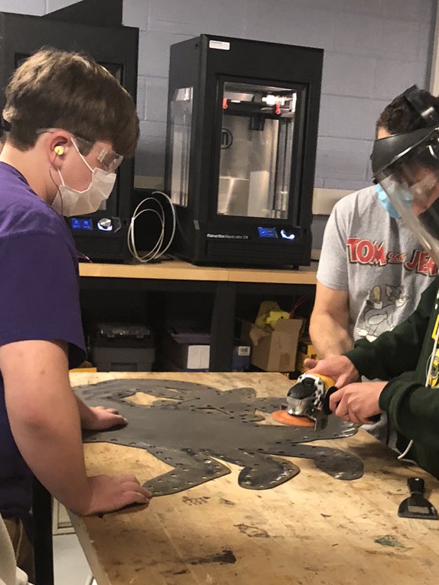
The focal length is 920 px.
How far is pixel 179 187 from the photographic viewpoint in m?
3.85

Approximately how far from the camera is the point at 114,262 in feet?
11.9

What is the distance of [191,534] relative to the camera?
144 cm

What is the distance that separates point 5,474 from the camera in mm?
1732

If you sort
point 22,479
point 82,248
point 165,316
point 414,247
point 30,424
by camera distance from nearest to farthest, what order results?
point 30,424 < point 22,479 < point 414,247 < point 82,248 < point 165,316

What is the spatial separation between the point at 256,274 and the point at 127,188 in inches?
23.3

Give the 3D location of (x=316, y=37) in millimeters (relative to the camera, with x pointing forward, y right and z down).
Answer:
(4354, 456, -1176)

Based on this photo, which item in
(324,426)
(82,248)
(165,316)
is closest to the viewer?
(324,426)

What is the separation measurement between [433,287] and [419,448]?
47 cm

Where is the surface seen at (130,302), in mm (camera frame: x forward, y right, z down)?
(4342, -409, 51)

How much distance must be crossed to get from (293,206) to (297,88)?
45 cm

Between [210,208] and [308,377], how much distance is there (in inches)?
62.3

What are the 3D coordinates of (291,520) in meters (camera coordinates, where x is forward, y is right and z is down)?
(1.51, 0.12, 0.38)

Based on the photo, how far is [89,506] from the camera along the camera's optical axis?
1516 mm

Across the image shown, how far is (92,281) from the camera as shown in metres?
3.59

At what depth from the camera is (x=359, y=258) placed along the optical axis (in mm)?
2743

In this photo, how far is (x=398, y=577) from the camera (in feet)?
4.25

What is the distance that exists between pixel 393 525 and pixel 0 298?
0.75 m

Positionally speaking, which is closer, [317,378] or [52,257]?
[52,257]

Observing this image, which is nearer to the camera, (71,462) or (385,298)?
(71,462)

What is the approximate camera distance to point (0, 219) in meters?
1.56

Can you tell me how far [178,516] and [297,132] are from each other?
7.85ft

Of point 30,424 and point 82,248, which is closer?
point 30,424
